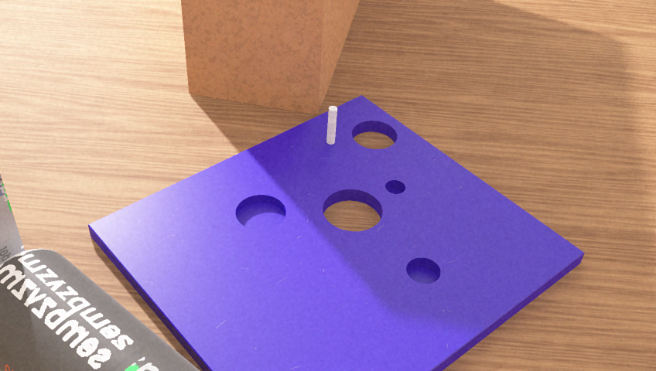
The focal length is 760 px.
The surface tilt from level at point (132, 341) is 23°.
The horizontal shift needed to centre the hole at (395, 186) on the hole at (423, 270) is 6.4 centimeters.
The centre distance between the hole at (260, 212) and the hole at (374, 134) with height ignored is 9.7 centimeters.
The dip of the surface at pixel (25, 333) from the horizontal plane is 35°.
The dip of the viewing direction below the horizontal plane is 43°.
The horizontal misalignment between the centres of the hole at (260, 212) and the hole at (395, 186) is 8.0 centimeters.
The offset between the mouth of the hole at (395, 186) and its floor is 0.7 centimeters.
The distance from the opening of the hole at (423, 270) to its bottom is 0.7 centimeters.
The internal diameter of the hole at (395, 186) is 1.2 centimeters.
